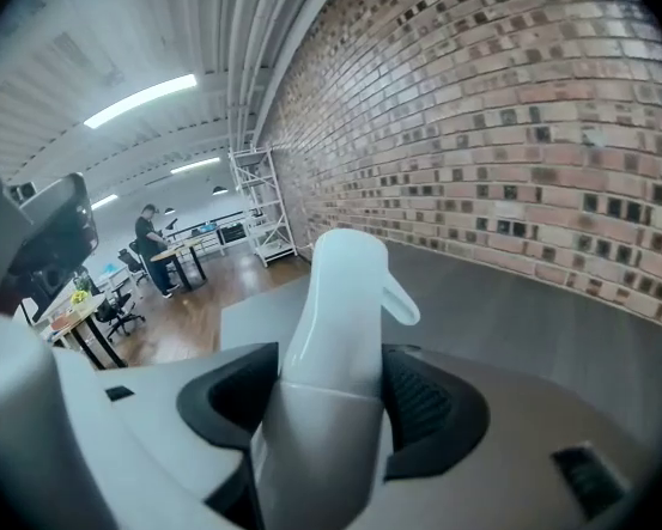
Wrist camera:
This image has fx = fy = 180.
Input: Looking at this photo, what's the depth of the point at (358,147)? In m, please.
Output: Roughly 0.95 meters.
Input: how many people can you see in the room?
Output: there's one person in view.
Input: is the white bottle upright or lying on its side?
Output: it's upright, held between the black gripper fingers.
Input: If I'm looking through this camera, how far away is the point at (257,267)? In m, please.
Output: Roughly 3.17 meters.
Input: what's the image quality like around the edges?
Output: dark corners with strong fisheye distortion
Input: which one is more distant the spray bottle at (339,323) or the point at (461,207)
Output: The point at (461,207).
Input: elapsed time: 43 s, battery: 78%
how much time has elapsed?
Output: 43 seconds have elapsed.
